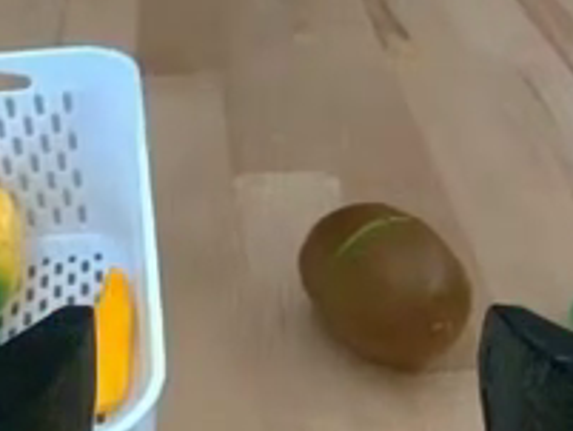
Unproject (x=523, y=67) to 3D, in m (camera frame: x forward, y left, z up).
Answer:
(0.511, -0.127, 0.081)

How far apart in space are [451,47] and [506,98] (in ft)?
0.19

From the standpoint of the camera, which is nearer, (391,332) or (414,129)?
(391,332)

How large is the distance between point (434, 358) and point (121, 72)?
0.504 ft

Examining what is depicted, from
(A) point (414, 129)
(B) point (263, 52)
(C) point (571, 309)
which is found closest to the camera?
(C) point (571, 309)

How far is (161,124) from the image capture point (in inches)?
18.23

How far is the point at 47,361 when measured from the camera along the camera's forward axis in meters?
0.09

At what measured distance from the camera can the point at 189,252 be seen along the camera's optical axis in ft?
1.26

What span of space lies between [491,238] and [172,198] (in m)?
0.14

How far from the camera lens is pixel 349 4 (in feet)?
1.88

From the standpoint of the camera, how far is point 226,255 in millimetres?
382

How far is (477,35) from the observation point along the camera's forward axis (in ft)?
1.78

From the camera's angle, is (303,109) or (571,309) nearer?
(571,309)

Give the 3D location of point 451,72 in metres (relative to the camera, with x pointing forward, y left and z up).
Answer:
(0.505, -0.088, 0.077)

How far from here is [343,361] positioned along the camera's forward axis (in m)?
0.34

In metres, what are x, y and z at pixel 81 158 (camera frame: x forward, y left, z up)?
(0.362, 0.082, 0.023)

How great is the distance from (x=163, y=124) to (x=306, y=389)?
188mm

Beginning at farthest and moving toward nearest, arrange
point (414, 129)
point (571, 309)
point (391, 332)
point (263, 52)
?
point (263, 52) > point (414, 129) > point (571, 309) > point (391, 332)

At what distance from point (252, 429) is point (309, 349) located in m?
0.04

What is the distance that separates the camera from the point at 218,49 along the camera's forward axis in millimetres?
525

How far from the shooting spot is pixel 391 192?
418 millimetres

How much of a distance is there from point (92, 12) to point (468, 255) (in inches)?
11.81
